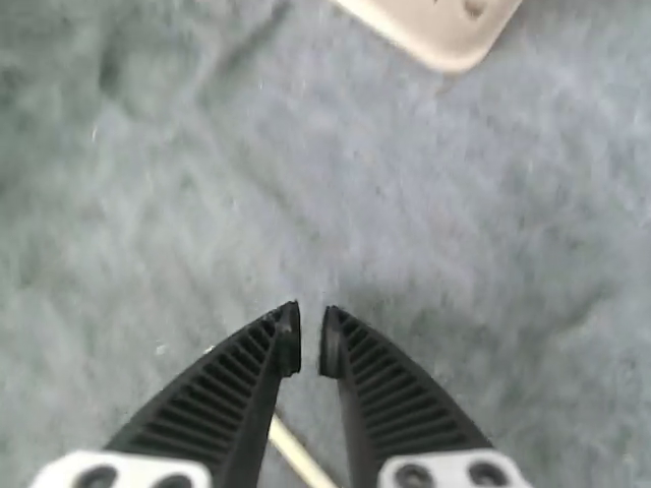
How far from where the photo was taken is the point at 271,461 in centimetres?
15.4

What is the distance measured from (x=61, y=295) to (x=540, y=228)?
174 millimetres

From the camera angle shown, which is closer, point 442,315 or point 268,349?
point 268,349

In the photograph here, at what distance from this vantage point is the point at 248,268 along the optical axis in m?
0.16

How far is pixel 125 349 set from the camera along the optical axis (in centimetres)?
15.5

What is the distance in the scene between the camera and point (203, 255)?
6.39 inches

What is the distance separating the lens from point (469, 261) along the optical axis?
6.77 inches

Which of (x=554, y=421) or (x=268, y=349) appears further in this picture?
(x=554, y=421)

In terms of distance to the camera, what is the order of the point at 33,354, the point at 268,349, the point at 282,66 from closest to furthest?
the point at 268,349, the point at 33,354, the point at 282,66

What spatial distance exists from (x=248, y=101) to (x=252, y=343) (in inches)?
3.85

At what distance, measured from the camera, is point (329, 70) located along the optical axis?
0.576 feet

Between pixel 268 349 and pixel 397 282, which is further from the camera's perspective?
pixel 397 282

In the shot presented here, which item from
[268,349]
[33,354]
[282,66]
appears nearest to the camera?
[268,349]

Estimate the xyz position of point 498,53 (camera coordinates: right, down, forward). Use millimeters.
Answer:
(65, -76, 183)

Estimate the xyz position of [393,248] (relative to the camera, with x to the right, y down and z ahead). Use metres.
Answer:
(0.022, 0.002, 0.169)

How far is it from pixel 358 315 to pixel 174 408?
0.09 meters

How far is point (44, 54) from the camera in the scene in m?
0.17

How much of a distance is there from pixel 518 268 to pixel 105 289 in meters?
0.15

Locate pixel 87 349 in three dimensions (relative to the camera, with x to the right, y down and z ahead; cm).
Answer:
(-8.2, 3.5, 15.4)

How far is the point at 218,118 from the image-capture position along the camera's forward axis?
0.552ft

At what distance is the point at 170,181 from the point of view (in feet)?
0.54

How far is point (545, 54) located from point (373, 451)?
0.17 metres

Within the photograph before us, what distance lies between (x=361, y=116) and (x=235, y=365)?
109 mm
